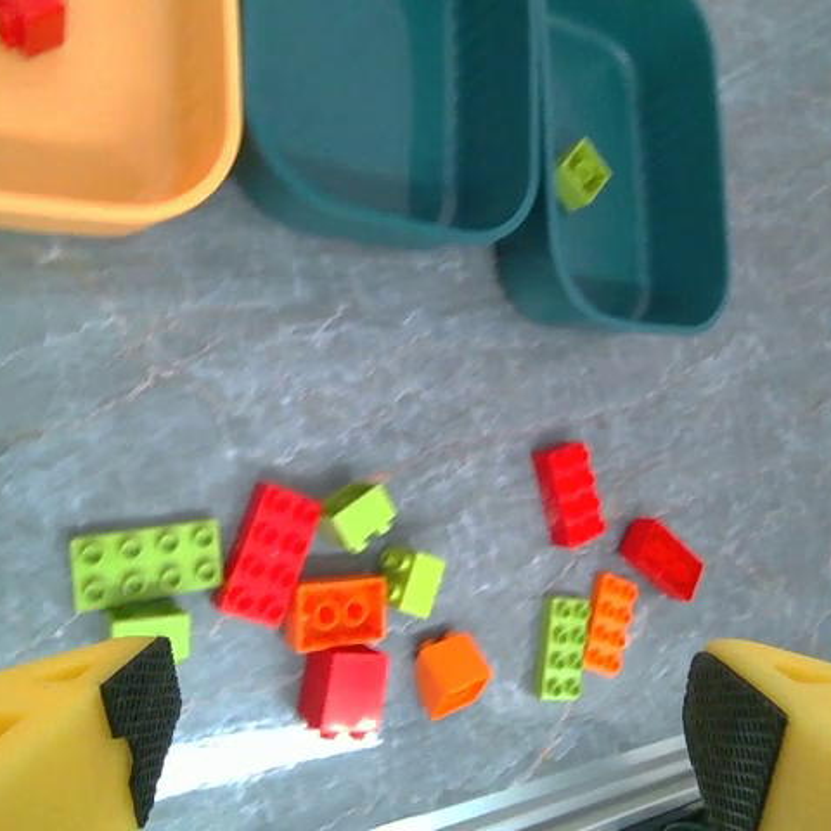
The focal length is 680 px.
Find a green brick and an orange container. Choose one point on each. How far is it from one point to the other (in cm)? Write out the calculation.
Green brick: at (144, 563), depth ≈ 30.5 cm
Orange container: at (106, 134), depth ≈ 31.3 cm
Offset in the image plane ≈ 19.8 cm
Depth offset = 31.3 - 30.5 = 0.8 cm
Distance = √(offset in the image plane² + depth offset²) = √(19.8² + 0.8²) = 19.8 cm
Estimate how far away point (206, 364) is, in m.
0.335
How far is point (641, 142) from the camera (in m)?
0.510
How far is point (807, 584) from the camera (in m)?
0.605
